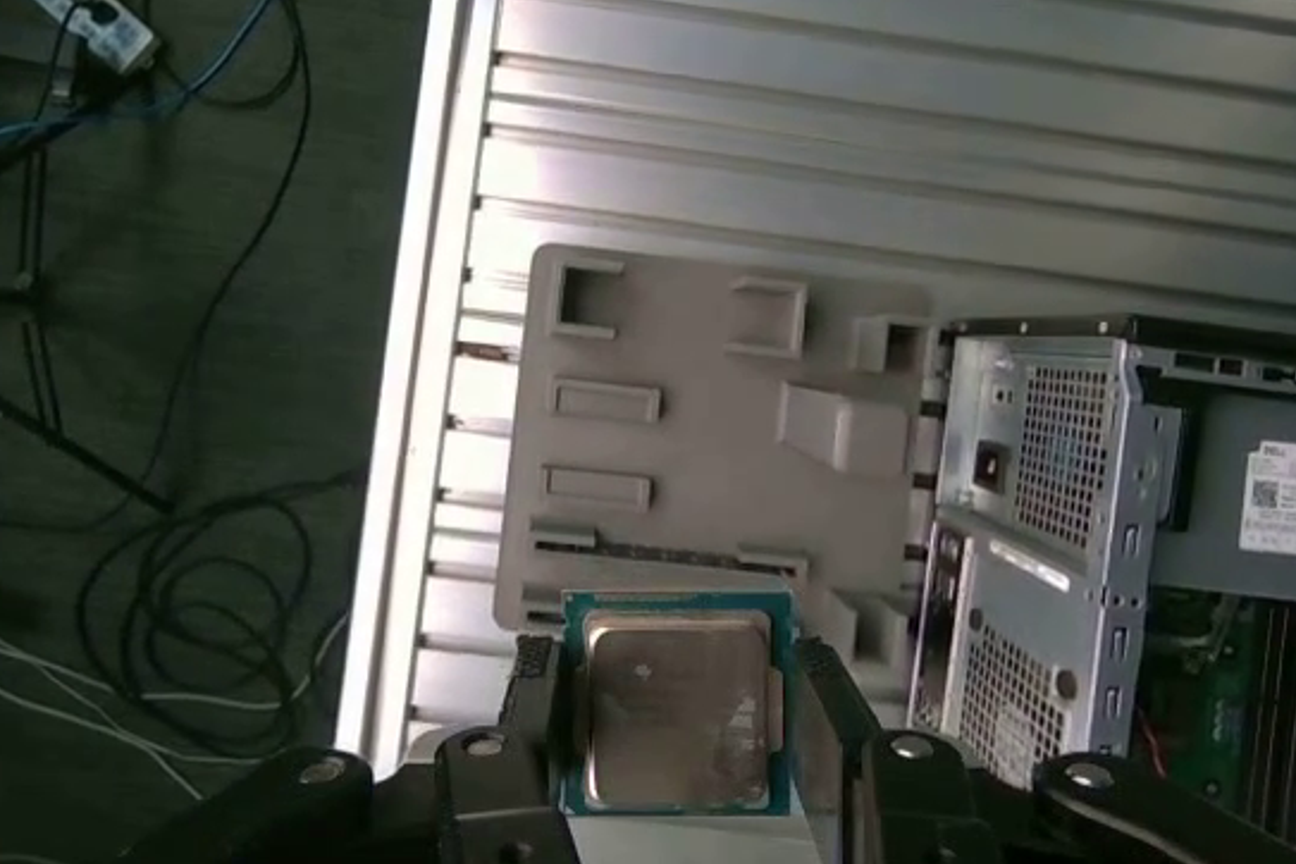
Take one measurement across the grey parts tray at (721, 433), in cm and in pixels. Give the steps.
Real size: about 22.9 cm
Edges: (514, 446), (929, 493)
Apparent size = sqrt((929 - 514)^2 + (493 - 446)^2) = 418 px
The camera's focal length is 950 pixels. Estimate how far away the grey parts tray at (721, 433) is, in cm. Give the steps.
Distance = focal length * real size / apparent size = 950 * 22.9 / 418 = 52.0 cm
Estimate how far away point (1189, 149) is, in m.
0.529
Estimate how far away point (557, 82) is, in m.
0.519
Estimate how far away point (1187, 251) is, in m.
0.527
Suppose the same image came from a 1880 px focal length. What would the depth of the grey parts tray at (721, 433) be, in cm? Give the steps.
Distance = focal length * real size / apparent size = 1880 * 22.9 / 418 = 103.0 cm
